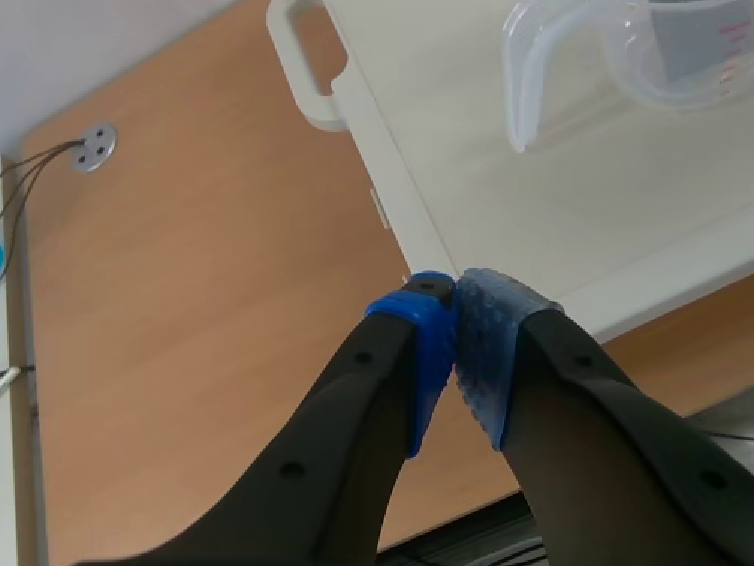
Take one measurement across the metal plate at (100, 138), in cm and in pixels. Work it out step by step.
Physical size ≈ 7.5 cm
Edge pixels: (74, 167), (115, 127)
Size in pixels = sqrt((115 - 74)^2 + (167 - 127)^2) = 57 px
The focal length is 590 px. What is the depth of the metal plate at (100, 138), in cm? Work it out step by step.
Depth = focal length * physical size / size in pixels = 590 * 7.5 / 57 = 77.6 cm
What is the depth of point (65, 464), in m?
0.60
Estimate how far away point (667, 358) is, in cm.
45.6
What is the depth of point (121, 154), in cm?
74.4
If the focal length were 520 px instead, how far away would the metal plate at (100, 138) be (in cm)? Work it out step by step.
Depth = focal length * physical size / size in pixels = 520 * 7.5 / 57 = 68.4 cm
